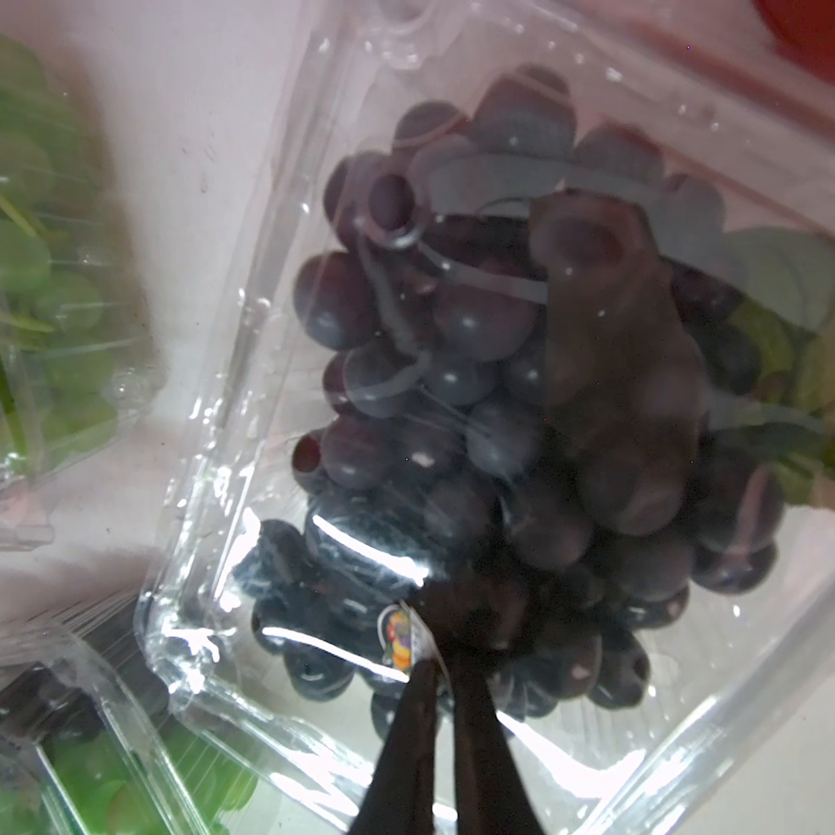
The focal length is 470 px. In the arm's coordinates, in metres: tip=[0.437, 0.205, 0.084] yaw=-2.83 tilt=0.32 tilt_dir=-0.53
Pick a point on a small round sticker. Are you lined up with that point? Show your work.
Small round sticker: pixel (401, 635)
Where the gripper would land: (496, 523)
Gap right in the picture ~ -0.011 m
Gap up in the picture ~ 0.008 m, after correcting for the viewing angle (in raw pixels, the point is below the landing spot)
Picture right, in the arm's axes = (cos(yaw), sin(yaw)) = (cos(-2.83), sin(-2.83)) = (-0.952, -0.307)
Picture up, in the arm's axes = (-sin(yaw), cos(yaw)) = (0.307, -0.952)
Move = gap right * picture right + gap up * picture up = -0.011 * (-0.952, -0.307) + 0.008 * (0.307, -0.952) = (0.013, -0.004) m
Goal = tip + move = (0.437, 0.205) + (0.013, -0.004) = (0.450, 0.201) m
Distance to move = sqrt(0.013**2 + (-0.004)**2) = 0.014 m
Lined up (within 0.02 m)? 0.014 < 0.02, so yes
